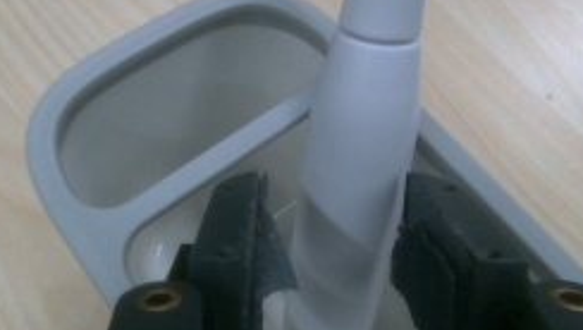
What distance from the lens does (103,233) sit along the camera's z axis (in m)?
0.10

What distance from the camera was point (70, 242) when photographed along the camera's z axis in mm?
99

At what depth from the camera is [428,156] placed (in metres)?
0.11

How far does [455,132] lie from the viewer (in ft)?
0.84

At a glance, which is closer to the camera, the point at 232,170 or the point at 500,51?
the point at 232,170

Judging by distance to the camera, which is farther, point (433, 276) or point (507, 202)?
point (507, 202)

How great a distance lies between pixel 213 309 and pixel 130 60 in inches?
2.77

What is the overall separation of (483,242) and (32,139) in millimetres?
88

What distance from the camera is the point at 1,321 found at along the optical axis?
0.20m

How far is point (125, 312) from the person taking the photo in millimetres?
65

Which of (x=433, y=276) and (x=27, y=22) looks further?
(x=27, y=22)

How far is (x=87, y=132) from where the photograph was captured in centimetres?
11.7

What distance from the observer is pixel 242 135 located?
0.11 metres

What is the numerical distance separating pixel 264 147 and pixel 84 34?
7.38 inches

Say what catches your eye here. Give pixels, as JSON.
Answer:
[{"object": "toothbrush handle", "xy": [354, 180]}]

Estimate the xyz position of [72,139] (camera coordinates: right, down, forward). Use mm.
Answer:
(-48, -5, 113)

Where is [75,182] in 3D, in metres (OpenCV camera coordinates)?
(-0.045, 0.004, 0.108)

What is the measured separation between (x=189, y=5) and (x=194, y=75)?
0.061 feet
